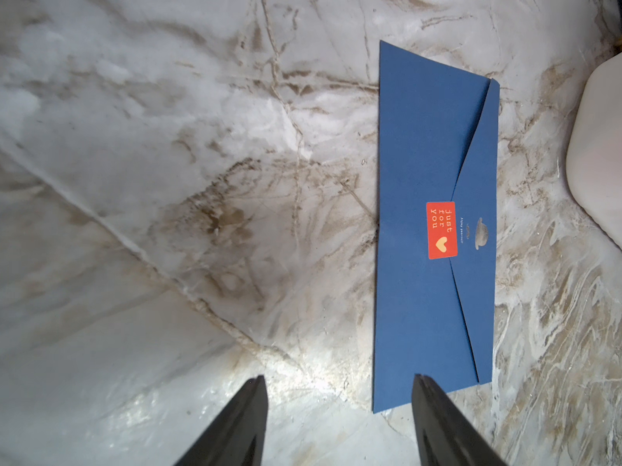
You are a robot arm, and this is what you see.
With respect to the fingers, the navy envelope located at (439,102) is located on the right.
Moving straight along its axis, the tool tip reaches the level of the orange sticker after 111mm.
The off-center distance of the orange sticker from the gripper centerline is 72mm right.
To line the gripper up with the navy envelope in its own frame, it must move 86mm up.
